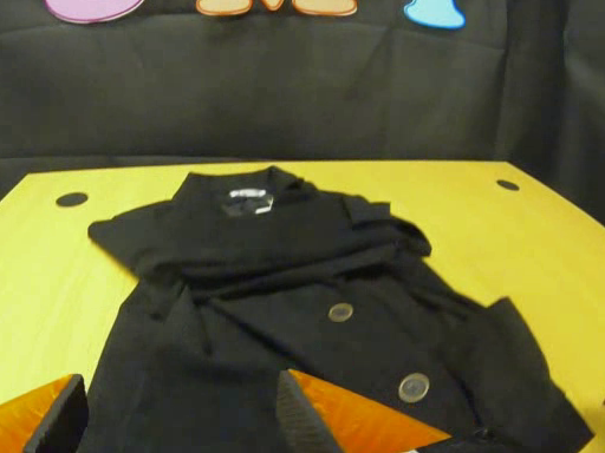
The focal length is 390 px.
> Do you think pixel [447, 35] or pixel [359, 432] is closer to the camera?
pixel [359, 432]
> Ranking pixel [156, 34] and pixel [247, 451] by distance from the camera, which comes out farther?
pixel [156, 34]
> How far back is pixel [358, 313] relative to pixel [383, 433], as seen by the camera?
approximately 20.9 cm
